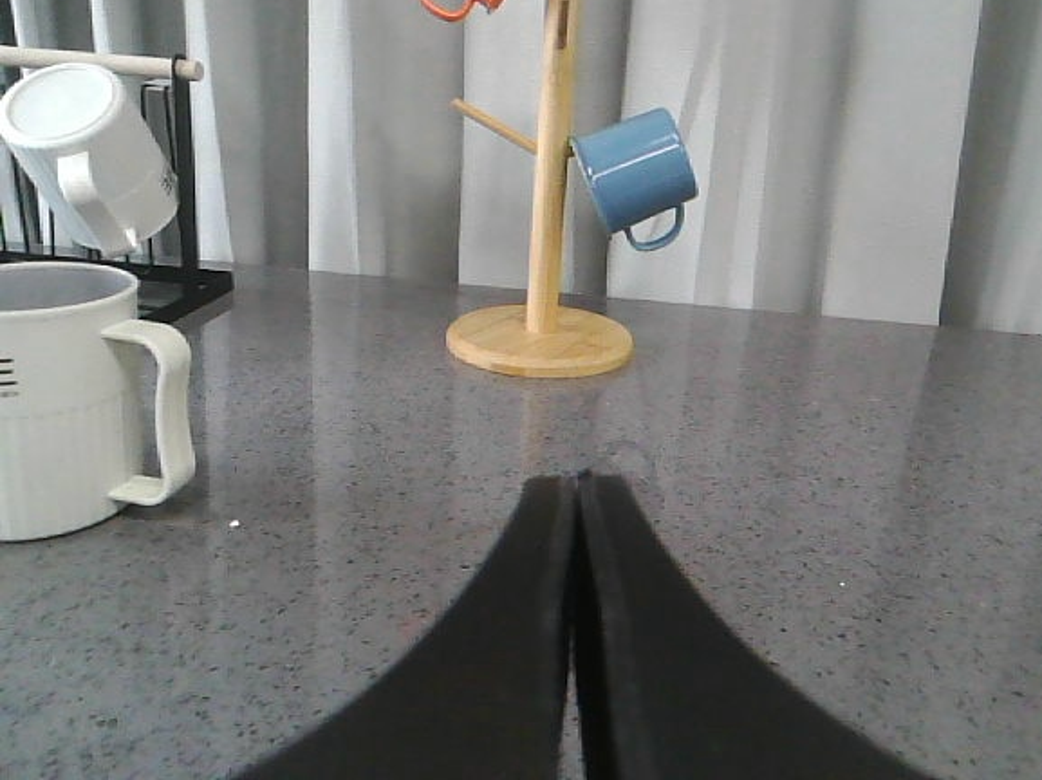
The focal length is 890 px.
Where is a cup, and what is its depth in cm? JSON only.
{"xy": [74, 336], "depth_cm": 34.7}
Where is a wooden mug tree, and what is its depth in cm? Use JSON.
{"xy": [535, 338], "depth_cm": 61.9}
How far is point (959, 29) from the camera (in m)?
0.679
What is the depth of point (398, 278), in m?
0.783
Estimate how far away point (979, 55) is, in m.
0.702
